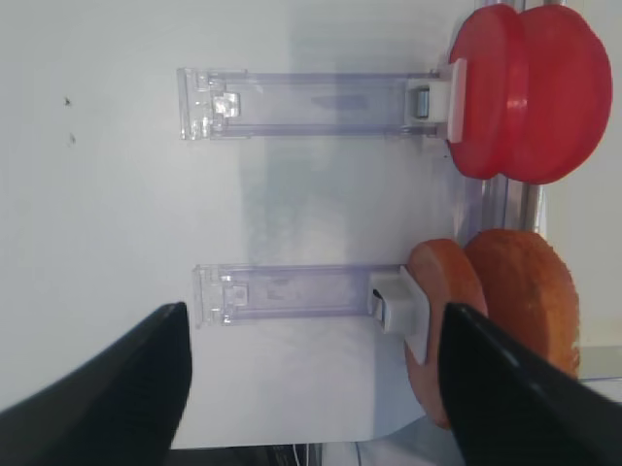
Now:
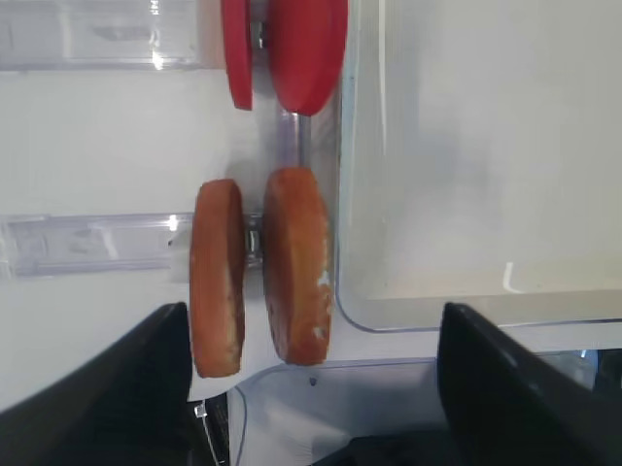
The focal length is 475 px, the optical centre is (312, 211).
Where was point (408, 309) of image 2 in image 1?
hidden
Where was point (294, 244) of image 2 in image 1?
[550, 309]
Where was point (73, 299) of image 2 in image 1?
[266, 342]
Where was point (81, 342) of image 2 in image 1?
[268, 382]
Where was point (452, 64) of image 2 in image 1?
out of view
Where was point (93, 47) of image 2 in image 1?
[311, 115]
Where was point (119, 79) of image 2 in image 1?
[330, 143]
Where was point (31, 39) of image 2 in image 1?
[258, 108]
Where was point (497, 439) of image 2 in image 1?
on the gripper
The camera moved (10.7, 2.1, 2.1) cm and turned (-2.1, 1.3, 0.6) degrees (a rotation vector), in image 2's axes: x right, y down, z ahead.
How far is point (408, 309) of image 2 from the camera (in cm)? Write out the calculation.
In image 1: hidden, so can't triangulate
Depth by eye ≈ 30.0 cm
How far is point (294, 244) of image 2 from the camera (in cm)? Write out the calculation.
In image 1: (550, 309)
Lens distortion: small
With the camera's turn undone = (550, 309) rotated by (2.1, -1.3, -0.6) degrees = (536, 288)
Disparity in x = 536 - 294 = 242 px
Pixels from centre = 536 - 312 = 224 px
Depth = (focal length × move right - pixels from centre × move ahead) / disparity = (475 × 10.7 - 224 × 2.1) / 242 = (5082.5 - 470.4) / 242 = 4612.1 / 242 = 19.1 cm
